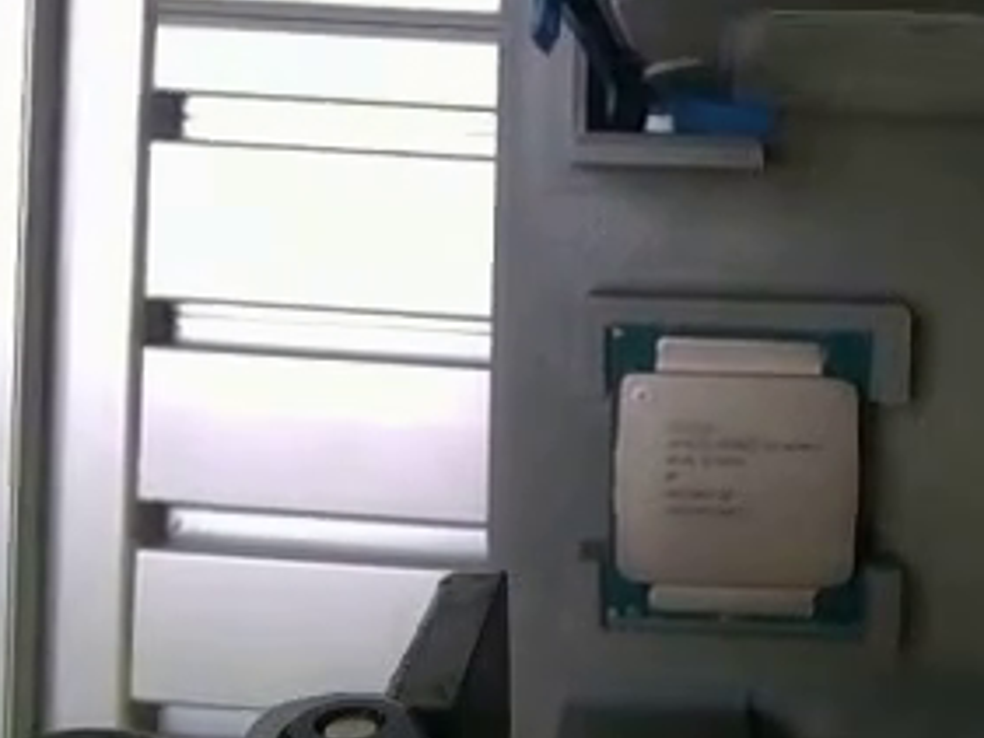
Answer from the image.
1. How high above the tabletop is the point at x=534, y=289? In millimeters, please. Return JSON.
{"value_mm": 0}
